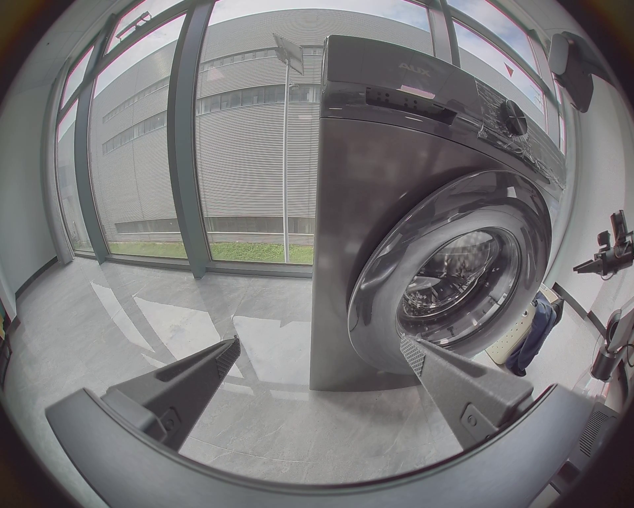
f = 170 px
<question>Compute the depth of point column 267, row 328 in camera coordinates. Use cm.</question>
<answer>73.8 cm</answer>
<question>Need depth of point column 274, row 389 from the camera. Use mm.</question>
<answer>493 mm</answer>
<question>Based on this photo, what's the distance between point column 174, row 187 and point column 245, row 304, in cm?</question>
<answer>77.6 cm</answer>
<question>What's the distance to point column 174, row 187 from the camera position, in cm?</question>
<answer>76.1 cm</answer>
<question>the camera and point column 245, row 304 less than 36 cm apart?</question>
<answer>No</answer>
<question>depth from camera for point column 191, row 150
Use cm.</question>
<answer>77.9 cm</answer>
